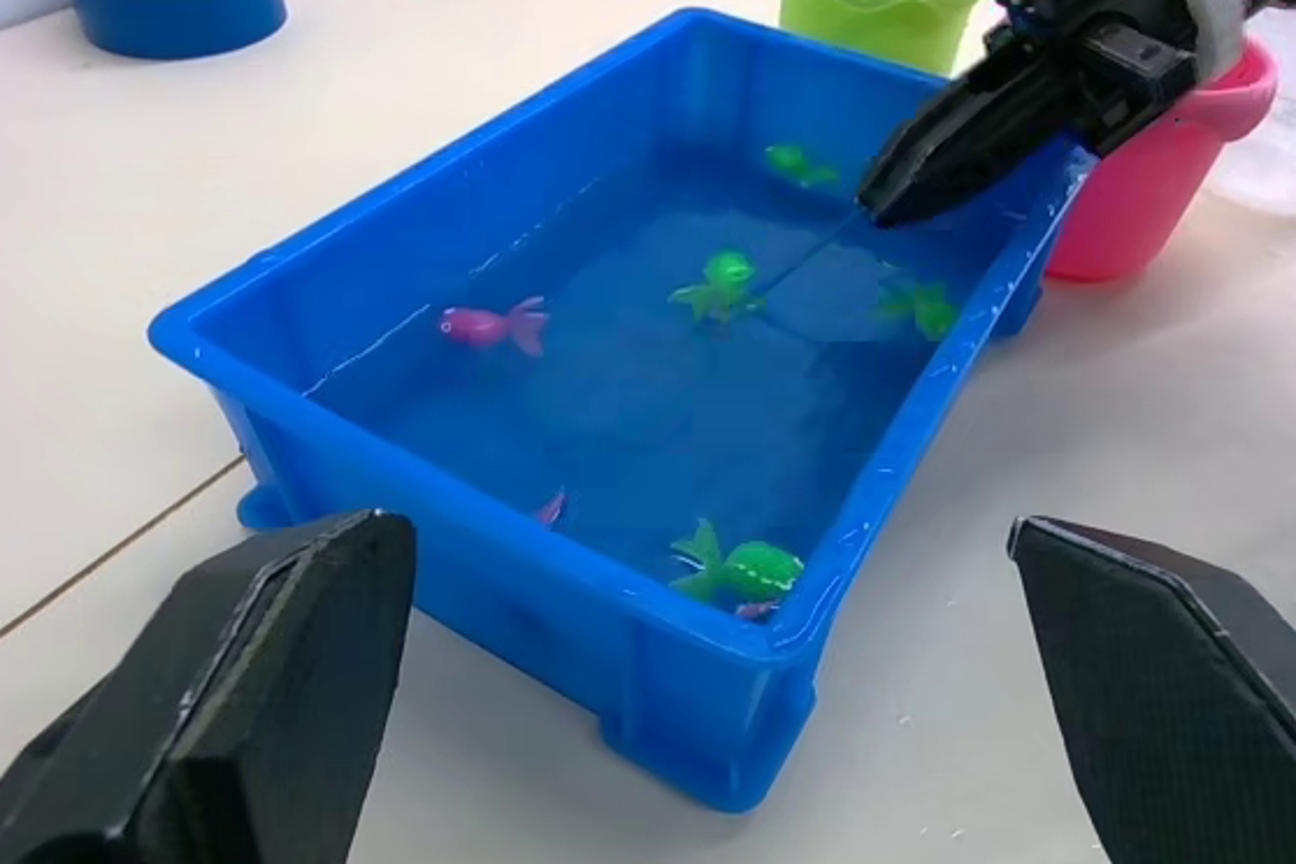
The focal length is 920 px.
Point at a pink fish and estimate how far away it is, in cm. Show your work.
Position in the image: (472, 326)
Edge pixels: (440, 327), (542, 327)
Size in the image = 542 - 440 = 102 px
Real size ≈ 3.6 cm
Depth = focal length × real size / size in the image = 920 × 3.6 / 102 = 32.5 cm
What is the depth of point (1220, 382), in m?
0.375
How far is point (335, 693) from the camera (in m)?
0.074
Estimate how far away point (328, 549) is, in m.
0.077
